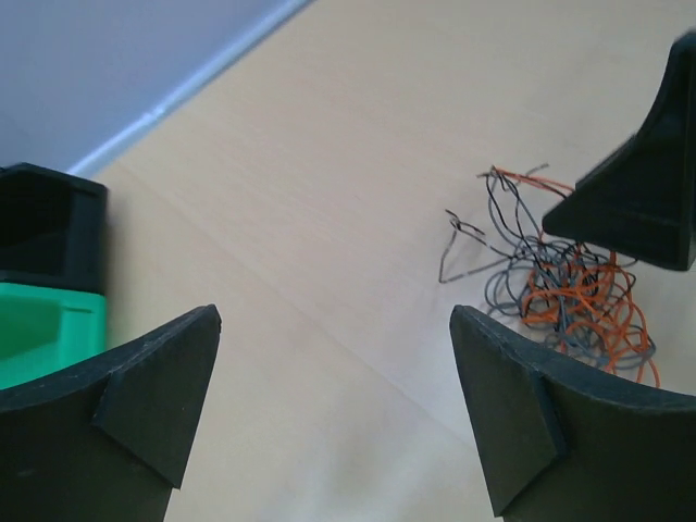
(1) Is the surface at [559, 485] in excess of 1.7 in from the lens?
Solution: Yes
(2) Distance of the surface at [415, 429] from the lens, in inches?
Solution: 11.0 in
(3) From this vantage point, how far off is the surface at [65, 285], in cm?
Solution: 32.1 cm
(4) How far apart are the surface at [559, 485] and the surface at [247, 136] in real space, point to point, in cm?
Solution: 43.1 cm
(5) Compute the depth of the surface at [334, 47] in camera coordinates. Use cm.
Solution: 49.2 cm
